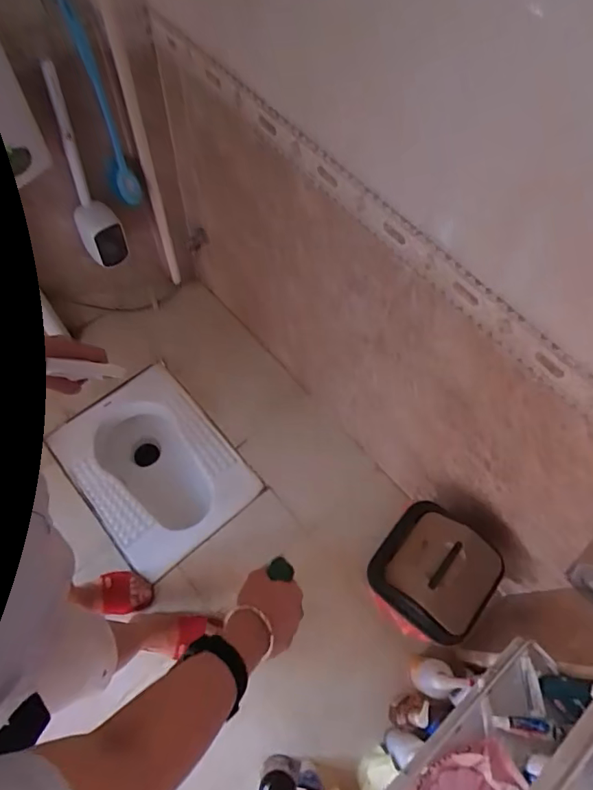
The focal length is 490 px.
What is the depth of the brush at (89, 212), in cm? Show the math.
Edges: (40, 63), (124, 262)
Real size across the line of sight ≈ 45.8 cm
Size in the image = √((124 − 40)² + (262 − 63)²) = 216 px
Distance from the camera = focal length × real size ÷ size in the image = 490 × 45.8 ÷ 216 = 103.9 cm
